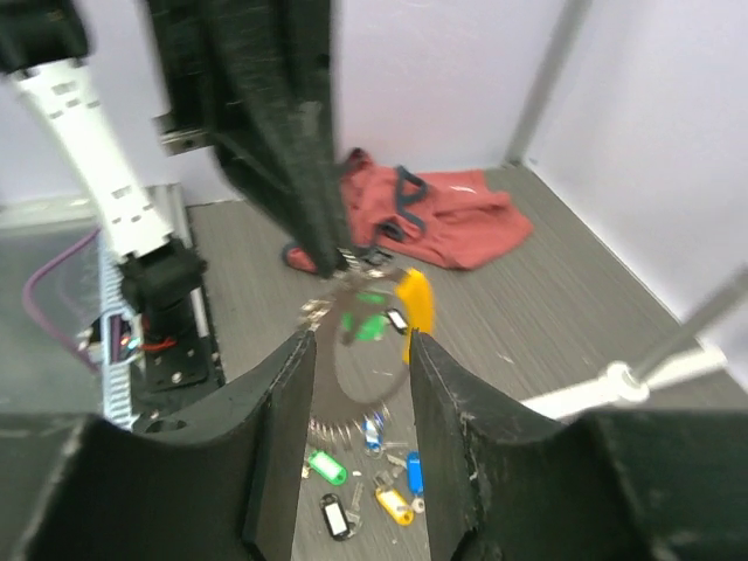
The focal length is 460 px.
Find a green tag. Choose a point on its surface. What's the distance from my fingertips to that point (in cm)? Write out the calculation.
Where the fingertips would meet: at (360, 340), depth ≈ 14.9 cm
Green tag: at (323, 464), depth ≈ 51.0 cm
Ahead = object depth − fingertip depth = 51.0 − 14.9 = 36.1 cm
Right of the fingertips ≈ -4.7 cm
Down from the fingertips ≈ 18.1 cm
Total distance = √(ahead² + right² + down²) = √(36.1² + (-4.7)² + 18.1²) = 40.7 cm
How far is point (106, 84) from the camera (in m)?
0.649
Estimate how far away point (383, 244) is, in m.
0.760
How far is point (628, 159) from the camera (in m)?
0.793
